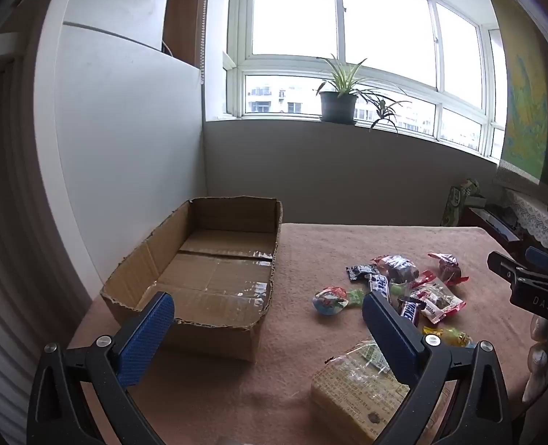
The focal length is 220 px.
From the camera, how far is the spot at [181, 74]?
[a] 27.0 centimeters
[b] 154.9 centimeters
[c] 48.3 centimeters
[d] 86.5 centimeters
c
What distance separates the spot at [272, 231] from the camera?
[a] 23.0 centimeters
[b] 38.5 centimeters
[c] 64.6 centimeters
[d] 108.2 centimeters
b
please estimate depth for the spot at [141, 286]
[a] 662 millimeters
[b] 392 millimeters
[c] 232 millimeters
c
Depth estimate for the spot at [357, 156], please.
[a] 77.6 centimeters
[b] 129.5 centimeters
a
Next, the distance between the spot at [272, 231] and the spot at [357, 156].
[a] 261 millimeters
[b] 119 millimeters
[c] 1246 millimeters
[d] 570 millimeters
d
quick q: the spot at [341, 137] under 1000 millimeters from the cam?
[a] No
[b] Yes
b
